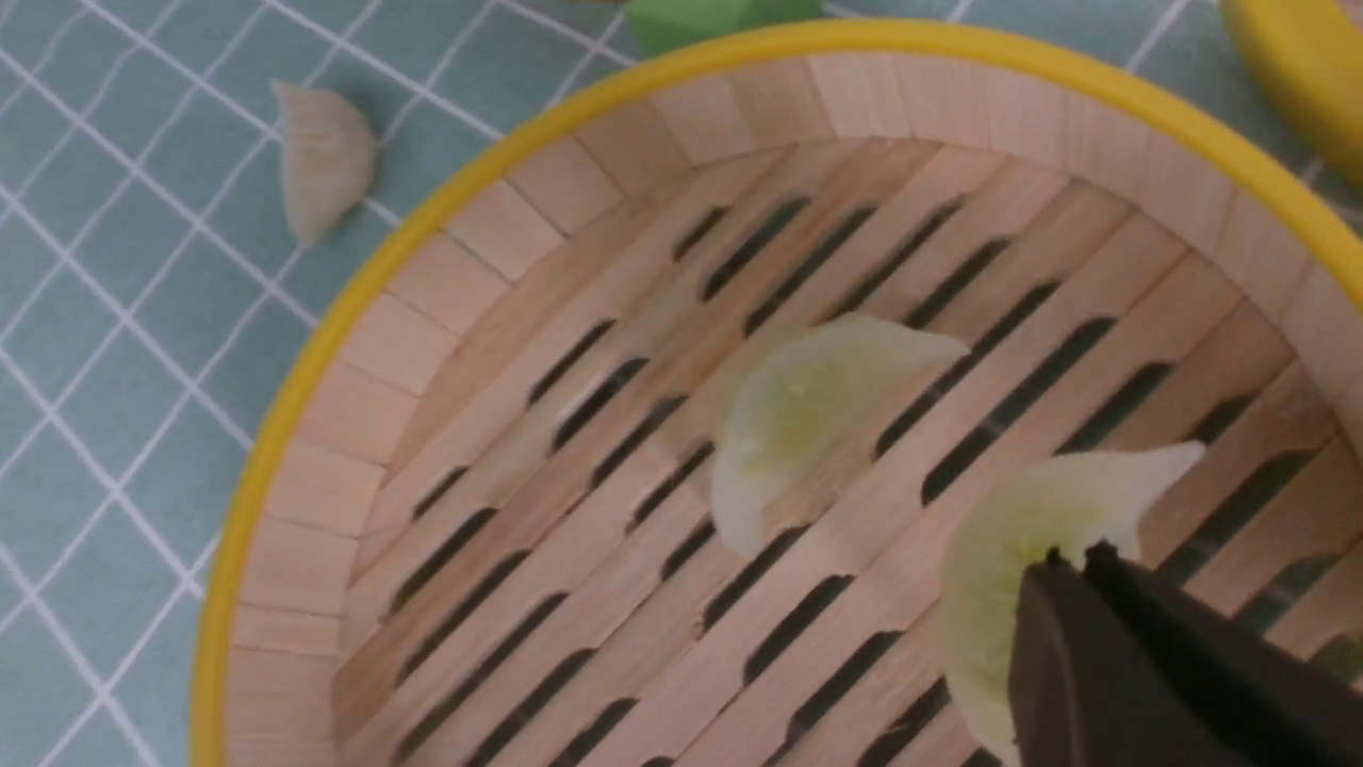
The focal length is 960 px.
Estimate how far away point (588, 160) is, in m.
0.218
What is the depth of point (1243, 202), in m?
0.162
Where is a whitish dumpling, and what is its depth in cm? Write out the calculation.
Position in the image: (328, 140)
Edge pixels: (322, 90), (336, 222)
Apparent size = √((336 − 322)² + (222 − 90)²) = 133 px
Actual size ≈ 4.3 cm
Distance from the camera = focal length × actual size ÷ apparent size = 960 × 4.3 ÷ 133 = 31.0 cm
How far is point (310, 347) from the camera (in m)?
0.209
